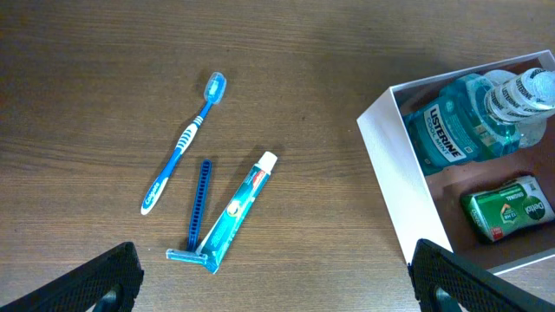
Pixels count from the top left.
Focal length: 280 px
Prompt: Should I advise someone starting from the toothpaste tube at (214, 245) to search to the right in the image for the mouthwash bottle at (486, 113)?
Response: yes

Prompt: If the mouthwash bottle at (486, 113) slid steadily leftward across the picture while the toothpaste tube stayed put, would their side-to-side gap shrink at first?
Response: yes

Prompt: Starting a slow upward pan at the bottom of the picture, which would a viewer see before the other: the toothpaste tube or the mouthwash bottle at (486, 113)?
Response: the toothpaste tube

